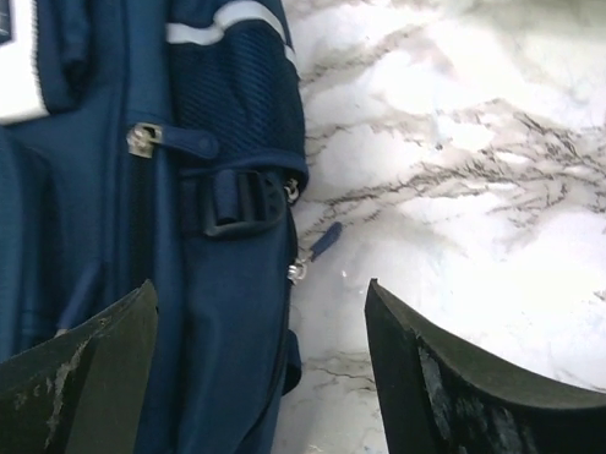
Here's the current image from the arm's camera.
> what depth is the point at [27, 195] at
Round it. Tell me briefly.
Close to 16 cm.
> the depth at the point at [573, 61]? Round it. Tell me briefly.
30 cm.
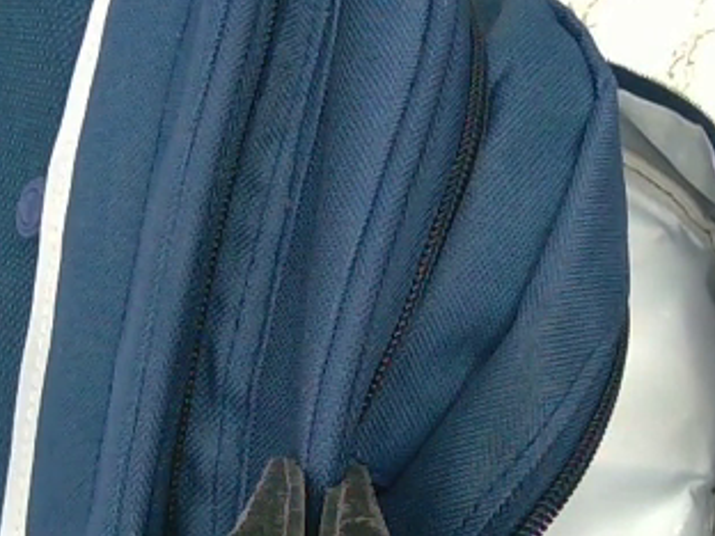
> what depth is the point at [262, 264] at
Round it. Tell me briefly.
Close to 16 cm.
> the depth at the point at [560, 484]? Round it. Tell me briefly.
15 cm.
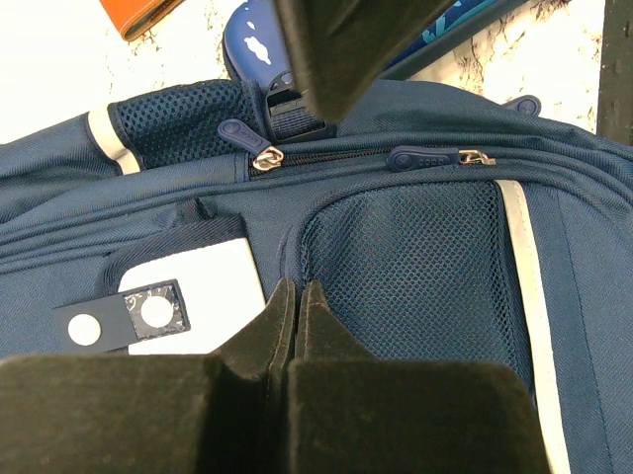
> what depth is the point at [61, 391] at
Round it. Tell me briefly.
Close to 3 cm.
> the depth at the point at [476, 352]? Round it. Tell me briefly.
16 cm.
